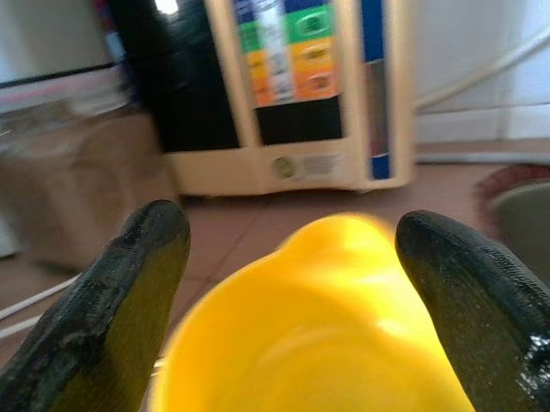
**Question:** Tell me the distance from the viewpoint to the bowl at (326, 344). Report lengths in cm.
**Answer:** 15.0cm.

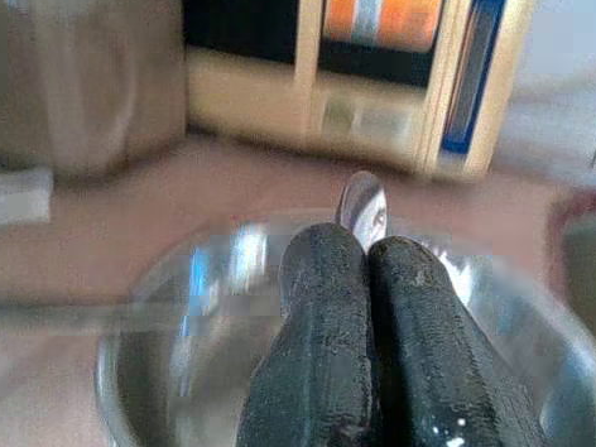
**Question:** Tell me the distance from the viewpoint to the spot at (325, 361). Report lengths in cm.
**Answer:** 6.0cm.

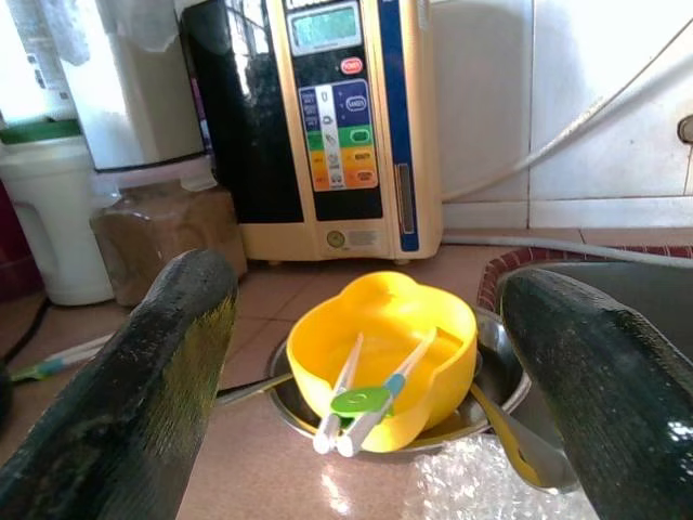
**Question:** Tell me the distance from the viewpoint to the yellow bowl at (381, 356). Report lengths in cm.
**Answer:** 29.3cm.

